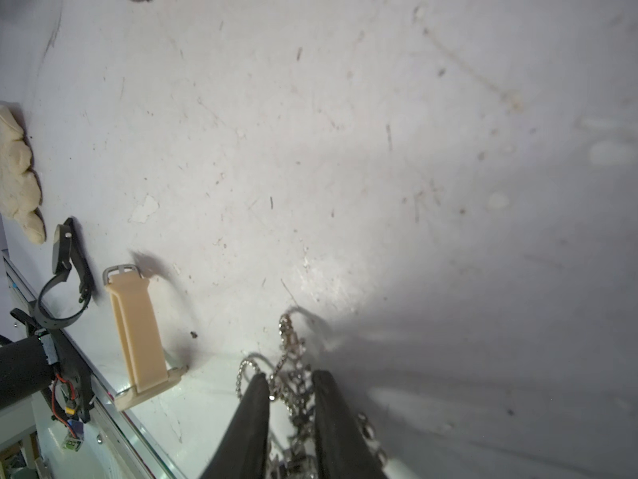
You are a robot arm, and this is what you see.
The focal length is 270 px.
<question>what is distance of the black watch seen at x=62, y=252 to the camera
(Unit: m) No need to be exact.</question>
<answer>~0.19m.</answer>
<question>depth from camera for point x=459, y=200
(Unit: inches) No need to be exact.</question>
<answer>~3in.</answer>
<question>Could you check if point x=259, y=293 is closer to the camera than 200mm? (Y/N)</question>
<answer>Y.</answer>
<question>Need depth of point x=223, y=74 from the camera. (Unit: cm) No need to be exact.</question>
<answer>~10cm.</answer>
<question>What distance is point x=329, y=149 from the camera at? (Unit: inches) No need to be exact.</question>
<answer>~3in.</answer>
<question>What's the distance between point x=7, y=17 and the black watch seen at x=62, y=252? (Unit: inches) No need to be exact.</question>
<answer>~9in.</answer>
